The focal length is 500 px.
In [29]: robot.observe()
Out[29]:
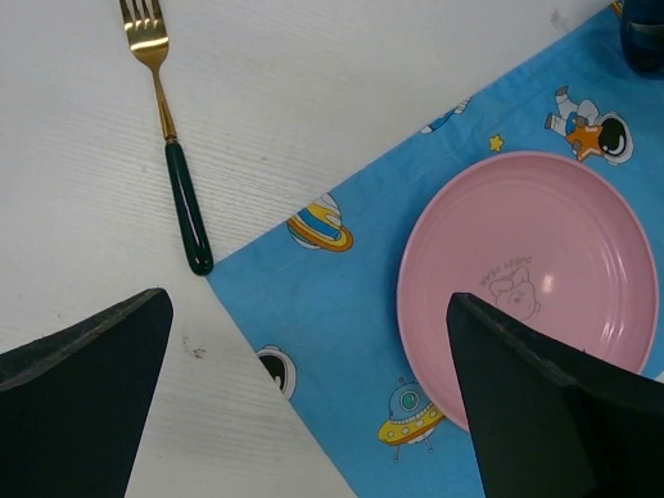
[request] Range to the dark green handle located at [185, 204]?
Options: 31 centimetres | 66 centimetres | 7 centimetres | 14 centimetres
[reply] 31 centimetres
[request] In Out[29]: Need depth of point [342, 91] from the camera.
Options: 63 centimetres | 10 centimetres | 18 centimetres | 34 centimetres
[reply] 34 centimetres
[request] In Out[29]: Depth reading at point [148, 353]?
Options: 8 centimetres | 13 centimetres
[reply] 13 centimetres
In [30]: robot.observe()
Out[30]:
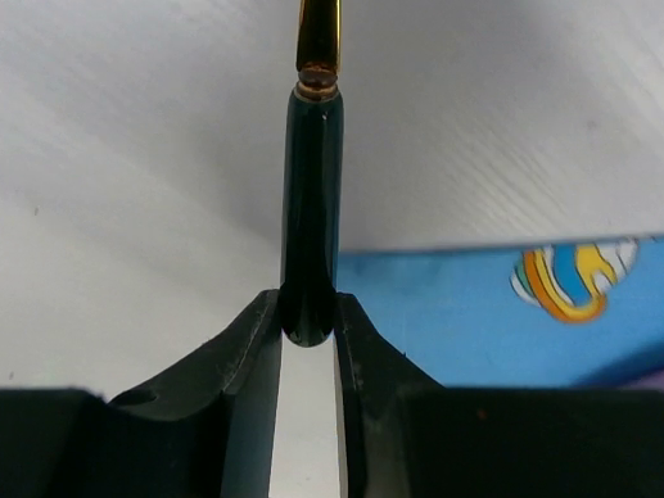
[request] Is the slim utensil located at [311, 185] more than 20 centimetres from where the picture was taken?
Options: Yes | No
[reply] No
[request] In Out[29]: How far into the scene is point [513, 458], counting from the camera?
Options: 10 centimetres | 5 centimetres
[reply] 10 centimetres
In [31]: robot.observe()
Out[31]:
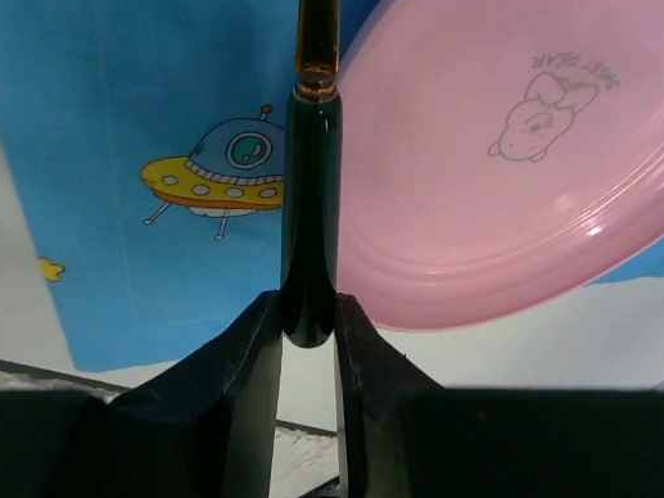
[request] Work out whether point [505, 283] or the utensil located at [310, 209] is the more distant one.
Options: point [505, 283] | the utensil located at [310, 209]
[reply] point [505, 283]
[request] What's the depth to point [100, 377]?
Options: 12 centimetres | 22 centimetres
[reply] 22 centimetres
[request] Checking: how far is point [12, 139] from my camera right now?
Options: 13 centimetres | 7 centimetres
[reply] 13 centimetres
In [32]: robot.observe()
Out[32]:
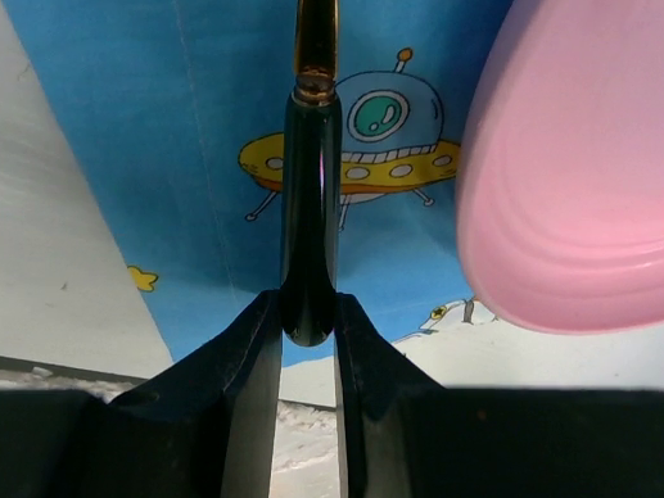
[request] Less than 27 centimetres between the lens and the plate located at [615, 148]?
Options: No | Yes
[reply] Yes
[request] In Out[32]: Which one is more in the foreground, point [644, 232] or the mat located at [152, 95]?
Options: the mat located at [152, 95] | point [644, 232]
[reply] the mat located at [152, 95]
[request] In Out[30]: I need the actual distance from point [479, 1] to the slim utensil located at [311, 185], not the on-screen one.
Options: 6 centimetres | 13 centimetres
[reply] 6 centimetres
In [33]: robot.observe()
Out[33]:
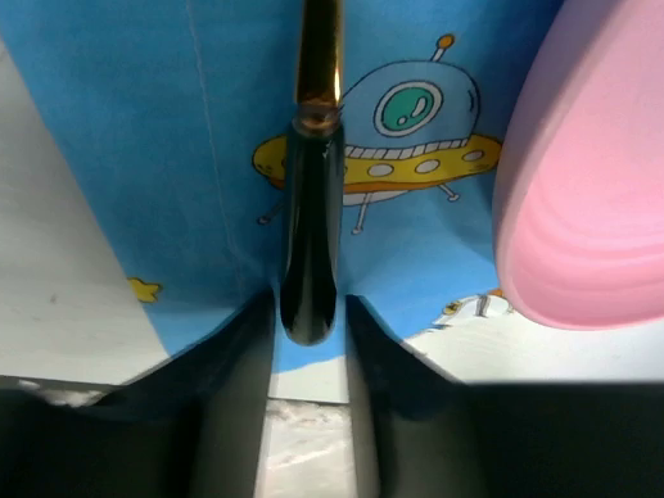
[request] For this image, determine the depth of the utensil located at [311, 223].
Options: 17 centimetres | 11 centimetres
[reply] 11 centimetres
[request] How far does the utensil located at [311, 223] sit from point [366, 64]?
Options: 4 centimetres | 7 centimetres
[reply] 4 centimetres
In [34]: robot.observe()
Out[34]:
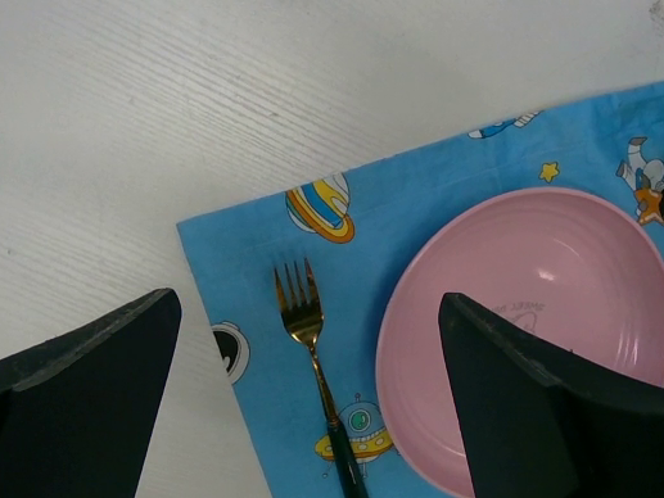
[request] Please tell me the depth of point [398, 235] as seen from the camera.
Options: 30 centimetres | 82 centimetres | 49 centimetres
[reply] 30 centimetres
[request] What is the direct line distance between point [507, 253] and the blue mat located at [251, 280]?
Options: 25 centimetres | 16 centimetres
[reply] 16 centimetres
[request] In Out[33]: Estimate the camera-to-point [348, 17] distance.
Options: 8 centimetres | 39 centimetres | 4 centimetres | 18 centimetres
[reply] 8 centimetres
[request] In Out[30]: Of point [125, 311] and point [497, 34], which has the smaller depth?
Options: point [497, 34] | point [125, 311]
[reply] point [497, 34]
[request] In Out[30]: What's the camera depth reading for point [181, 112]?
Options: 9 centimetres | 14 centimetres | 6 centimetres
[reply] 14 centimetres
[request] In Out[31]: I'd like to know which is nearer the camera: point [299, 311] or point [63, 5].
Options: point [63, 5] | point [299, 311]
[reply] point [63, 5]
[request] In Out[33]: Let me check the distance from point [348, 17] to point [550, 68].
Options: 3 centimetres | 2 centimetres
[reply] 3 centimetres
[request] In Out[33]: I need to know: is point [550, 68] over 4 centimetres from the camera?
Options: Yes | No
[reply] Yes
